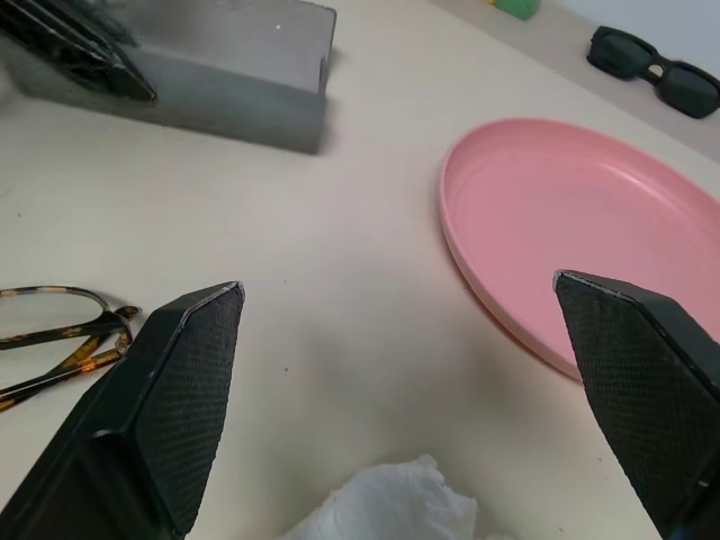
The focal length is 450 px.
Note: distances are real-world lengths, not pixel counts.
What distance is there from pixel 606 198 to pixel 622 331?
24.3 centimetres

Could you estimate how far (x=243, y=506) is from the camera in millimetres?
134

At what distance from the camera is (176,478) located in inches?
2.60

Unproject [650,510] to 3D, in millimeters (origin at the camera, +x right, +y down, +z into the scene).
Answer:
(47, 38, 70)

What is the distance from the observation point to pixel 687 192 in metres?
0.282

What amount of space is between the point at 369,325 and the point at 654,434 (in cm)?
12.5

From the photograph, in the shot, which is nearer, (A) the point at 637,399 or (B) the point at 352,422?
(A) the point at 637,399

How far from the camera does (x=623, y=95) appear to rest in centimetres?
42.1

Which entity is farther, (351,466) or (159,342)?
(351,466)

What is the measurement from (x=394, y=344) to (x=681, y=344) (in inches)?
4.96

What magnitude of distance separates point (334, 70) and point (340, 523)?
0.283 m

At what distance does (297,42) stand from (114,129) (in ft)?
0.439

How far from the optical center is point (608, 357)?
81mm

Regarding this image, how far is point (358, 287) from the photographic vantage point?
198mm

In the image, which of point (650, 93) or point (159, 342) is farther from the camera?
point (650, 93)

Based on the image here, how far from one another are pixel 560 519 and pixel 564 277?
0.099m

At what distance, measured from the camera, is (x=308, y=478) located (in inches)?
5.65

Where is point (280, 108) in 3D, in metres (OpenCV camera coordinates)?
(-0.041, -0.087, 0.238)

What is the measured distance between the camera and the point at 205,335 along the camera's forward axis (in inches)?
3.10

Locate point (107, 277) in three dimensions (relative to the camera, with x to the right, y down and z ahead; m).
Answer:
(-0.097, 0.003, 0.172)

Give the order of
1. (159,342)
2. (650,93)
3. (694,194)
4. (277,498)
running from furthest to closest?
(650,93) → (694,194) → (277,498) → (159,342)

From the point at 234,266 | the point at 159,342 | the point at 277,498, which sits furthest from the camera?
the point at 234,266

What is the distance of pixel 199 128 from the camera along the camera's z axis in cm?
24.1
